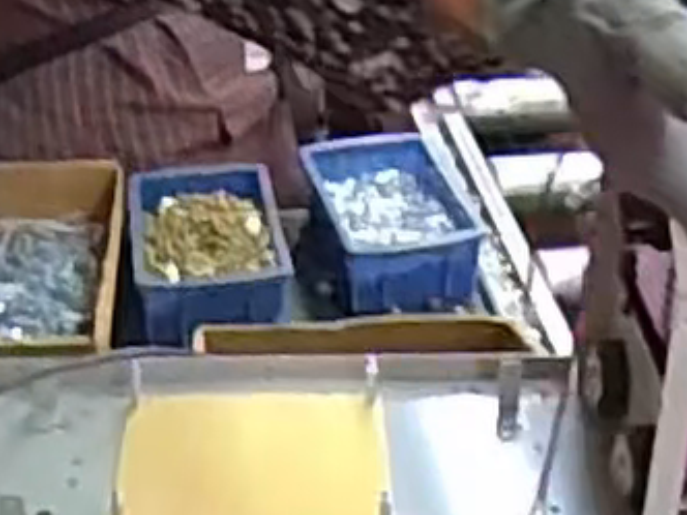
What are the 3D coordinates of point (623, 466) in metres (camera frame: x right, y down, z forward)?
(0.129, 0.096, 0.679)

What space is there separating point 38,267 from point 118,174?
0.09 metres

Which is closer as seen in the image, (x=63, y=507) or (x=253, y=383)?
(x=63, y=507)

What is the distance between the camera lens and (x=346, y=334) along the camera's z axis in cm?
83.0

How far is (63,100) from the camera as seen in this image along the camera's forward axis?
101.7cm

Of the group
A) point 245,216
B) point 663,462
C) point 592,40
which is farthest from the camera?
point 245,216

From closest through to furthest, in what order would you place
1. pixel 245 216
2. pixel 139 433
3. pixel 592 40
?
pixel 592 40, pixel 139 433, pixel 245 216

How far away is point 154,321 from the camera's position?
0.91 meters

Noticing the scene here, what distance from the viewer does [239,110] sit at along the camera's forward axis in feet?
3.42

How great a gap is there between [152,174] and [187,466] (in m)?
0.30

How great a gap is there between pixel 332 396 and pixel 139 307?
0.19 m

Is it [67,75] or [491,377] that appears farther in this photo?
[67,75]

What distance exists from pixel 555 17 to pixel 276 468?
34.1 cm

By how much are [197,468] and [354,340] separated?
0.407 ft

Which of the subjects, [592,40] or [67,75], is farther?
[67,75]

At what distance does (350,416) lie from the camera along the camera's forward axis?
763 mm

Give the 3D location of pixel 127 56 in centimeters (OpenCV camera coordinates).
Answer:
(-14.5, -13.5, 99.7)

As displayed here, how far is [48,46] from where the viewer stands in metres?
1.01

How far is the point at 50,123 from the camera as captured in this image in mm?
1020

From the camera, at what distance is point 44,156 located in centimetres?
102.6

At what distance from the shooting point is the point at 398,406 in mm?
766

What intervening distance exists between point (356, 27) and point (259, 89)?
476 millimetres

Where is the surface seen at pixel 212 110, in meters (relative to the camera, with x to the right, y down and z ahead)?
(-0.091, -0.102, 1.030)
